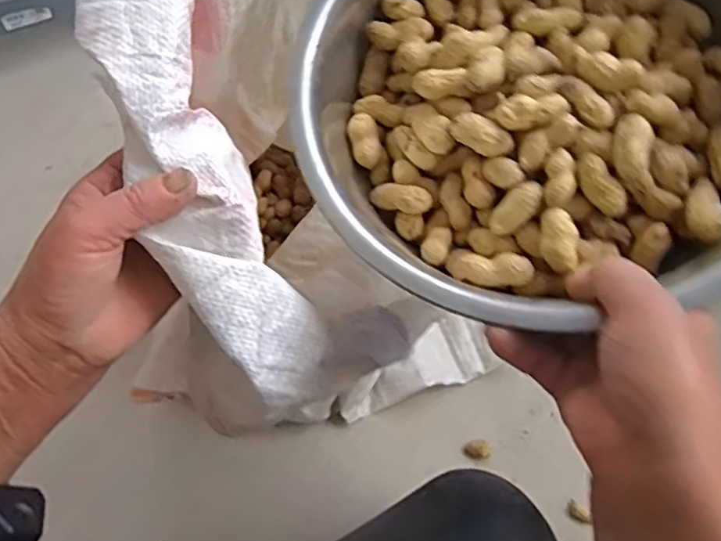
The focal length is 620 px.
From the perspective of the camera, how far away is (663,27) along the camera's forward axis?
0.338m

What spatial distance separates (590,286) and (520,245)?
56mm

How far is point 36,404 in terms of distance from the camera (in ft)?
0.933

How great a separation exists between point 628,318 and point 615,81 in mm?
134

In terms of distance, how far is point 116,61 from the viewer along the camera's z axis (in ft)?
0.898

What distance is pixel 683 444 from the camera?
0.707 feet

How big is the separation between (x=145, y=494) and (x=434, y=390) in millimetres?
292

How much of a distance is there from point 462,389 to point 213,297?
0.438m

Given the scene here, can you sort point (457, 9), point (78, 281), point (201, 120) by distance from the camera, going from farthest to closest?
point (457, 9) → point (201, 120) → point (78, 281)

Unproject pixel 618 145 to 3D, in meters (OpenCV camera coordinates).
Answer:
(0.128, -0.063, 0.302)

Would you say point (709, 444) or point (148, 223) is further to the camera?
point (148, 223)

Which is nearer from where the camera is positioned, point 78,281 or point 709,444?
point 709,444

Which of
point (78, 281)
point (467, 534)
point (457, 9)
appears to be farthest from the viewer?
point (467, 534)

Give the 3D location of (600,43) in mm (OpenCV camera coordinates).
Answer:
(132, -125, 330)

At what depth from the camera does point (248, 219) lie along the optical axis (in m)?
0.292

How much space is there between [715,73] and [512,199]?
0.139 meters

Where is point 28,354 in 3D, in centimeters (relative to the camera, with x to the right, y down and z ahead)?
(-14.4, 3.5, 27.0)

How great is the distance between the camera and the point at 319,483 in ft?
2.018

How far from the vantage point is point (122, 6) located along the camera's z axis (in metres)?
0.283

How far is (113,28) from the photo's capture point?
0.279 meters

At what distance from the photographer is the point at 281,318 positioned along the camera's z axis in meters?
0.302

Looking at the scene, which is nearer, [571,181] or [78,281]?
[78,281]

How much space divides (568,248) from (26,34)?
774 millimetres
